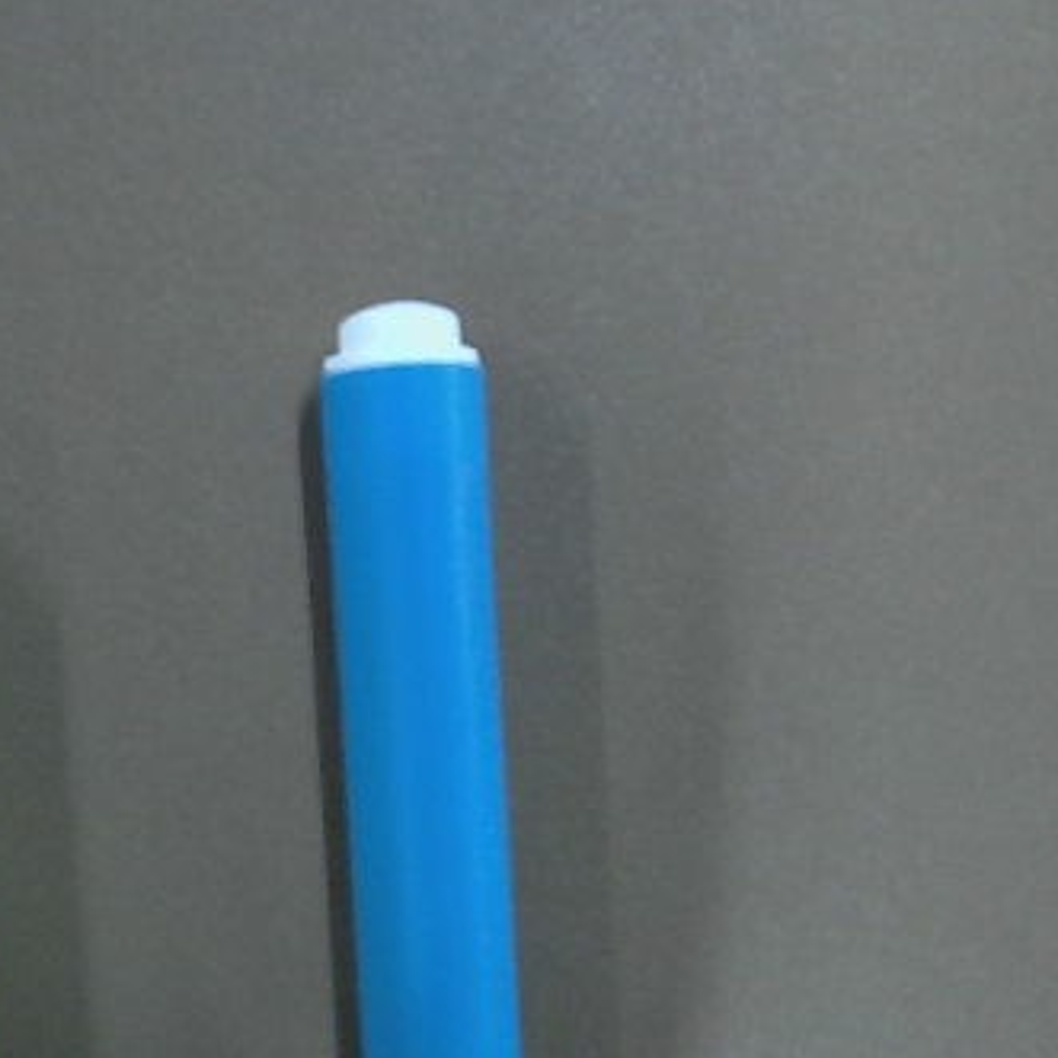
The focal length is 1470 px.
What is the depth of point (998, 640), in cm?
15.8
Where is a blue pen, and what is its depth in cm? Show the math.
Position in the image: (401, 391)
Edges: (350, 804), (503, 796)
Size in pixels = sqrt((503 - 350)^2 + (804 - 796)^2) = 153 px
Real size: about 1.5 cm
Depth = focal length * real size / size in pixels = 1470 * 1.5 / 153 = 14.4 cm
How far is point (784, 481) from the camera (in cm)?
15.7
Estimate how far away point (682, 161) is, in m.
0.156
